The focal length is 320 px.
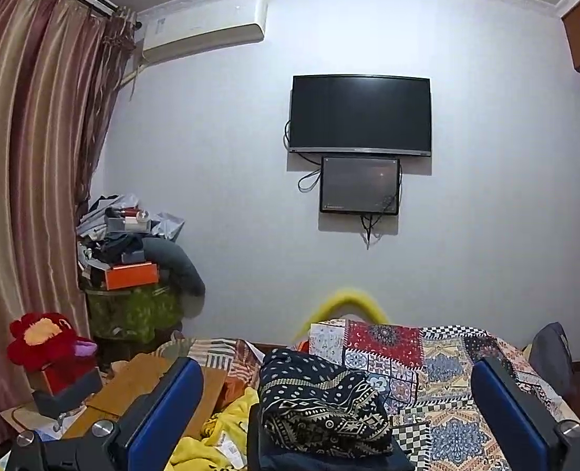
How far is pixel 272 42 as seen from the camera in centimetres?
167.1

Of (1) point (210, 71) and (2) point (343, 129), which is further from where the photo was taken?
(1) point (210, 71)

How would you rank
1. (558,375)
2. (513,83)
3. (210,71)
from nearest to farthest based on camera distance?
(558,375)
(513,83)
(210,71)

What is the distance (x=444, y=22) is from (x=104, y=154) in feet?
7.665

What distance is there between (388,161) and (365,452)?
1.372 metres

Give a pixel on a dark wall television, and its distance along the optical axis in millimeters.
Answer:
(360, 114), 1529 millimeters

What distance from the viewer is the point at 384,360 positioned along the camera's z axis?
31.77 inches

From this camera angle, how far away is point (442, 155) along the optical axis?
151.7 cm

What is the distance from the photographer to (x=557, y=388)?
43.32 inches

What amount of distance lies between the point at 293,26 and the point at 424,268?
1590 mm

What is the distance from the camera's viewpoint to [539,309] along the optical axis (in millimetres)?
1432

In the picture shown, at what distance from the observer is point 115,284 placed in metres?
1.385

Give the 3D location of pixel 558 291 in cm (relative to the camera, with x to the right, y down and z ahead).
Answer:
(157.6, 29.6, 139.6)

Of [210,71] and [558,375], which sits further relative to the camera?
[210,71]

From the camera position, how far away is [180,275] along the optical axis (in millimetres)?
1721

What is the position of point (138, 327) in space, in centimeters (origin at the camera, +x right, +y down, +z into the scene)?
(-77.6, 43.7, 145.6)

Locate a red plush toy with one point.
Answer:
(48, 345)

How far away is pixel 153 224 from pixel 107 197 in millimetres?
508

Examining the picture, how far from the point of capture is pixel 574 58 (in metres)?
1.209
